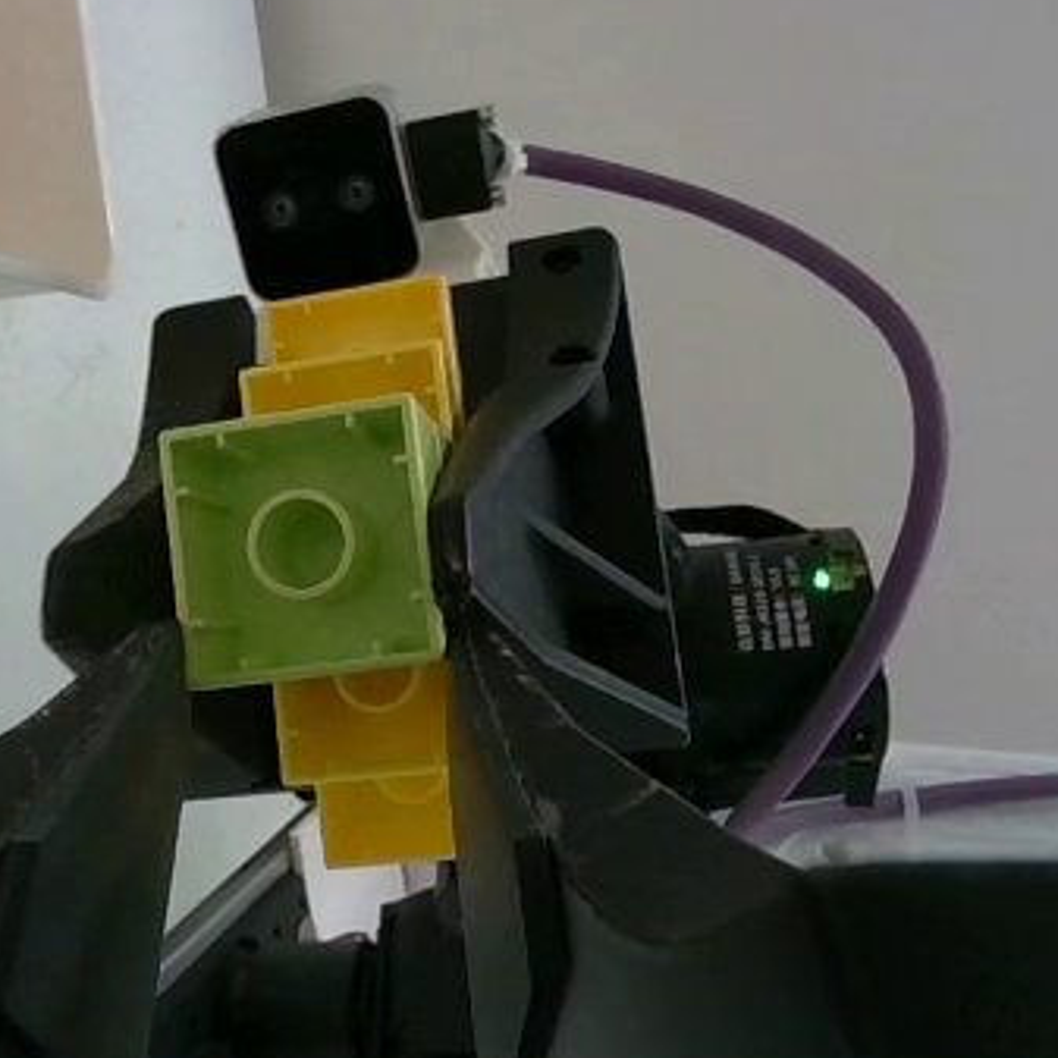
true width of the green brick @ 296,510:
1.2 in
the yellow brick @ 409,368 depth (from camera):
7.3 in
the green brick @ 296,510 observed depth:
6.1 in
